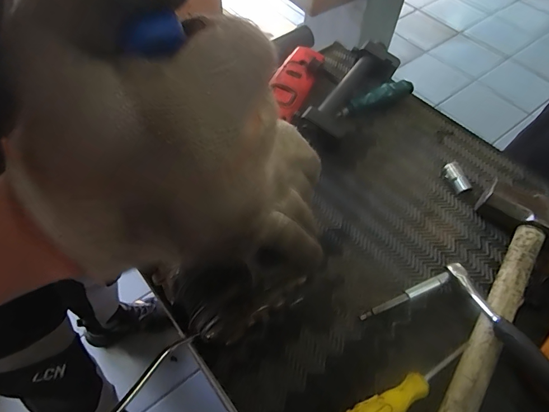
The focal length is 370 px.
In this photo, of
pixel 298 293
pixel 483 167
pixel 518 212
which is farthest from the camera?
pixel 483 167

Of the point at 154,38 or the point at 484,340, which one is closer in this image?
the point at 154,38

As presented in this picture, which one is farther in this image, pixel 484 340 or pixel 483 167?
pixel 483 167

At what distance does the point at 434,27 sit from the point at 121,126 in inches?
98.26

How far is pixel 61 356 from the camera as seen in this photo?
0.577 metres

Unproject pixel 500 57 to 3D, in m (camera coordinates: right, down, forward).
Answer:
(1.213, -0.800, 2.033)

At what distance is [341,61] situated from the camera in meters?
0.585

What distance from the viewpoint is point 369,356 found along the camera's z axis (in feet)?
1.150

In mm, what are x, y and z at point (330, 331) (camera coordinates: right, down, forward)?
(54, 122, 361)

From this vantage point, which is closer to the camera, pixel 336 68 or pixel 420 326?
pixel 420 326

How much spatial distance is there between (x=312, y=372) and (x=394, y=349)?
8.4 cm

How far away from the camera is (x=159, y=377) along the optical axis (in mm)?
1096

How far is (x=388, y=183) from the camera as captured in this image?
466 mm

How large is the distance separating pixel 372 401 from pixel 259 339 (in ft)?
0.360

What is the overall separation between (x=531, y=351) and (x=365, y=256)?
0.164m

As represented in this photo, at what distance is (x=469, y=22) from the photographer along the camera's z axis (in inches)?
89.40

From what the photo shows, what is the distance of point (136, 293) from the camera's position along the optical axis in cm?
116.6

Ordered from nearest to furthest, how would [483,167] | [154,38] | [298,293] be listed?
[154,38]
[298,293]
[483,167]

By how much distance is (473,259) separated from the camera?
41.1 cm

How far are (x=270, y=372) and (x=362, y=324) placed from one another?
10.2 cm

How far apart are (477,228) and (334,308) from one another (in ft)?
0.644

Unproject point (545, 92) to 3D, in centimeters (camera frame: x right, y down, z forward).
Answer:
(132.8, -55.5, 185.6)

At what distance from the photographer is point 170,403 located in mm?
1057
